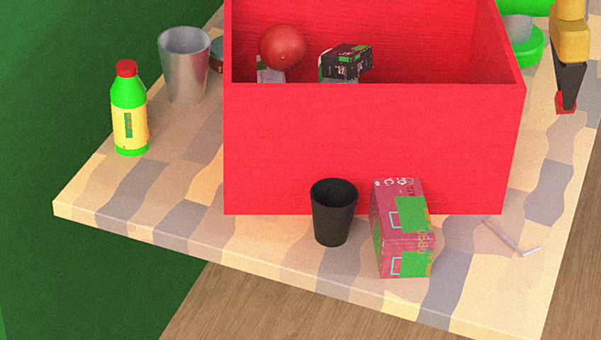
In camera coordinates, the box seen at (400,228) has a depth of 1.44 metres.
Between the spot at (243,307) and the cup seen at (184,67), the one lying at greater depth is the spot at (243,307).
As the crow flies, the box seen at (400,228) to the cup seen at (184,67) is 0.47 metres.
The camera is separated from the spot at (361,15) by 1.69 metres.
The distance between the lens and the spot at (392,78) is 1.77 metres.
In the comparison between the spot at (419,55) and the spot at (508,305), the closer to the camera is the spot at (508,305).
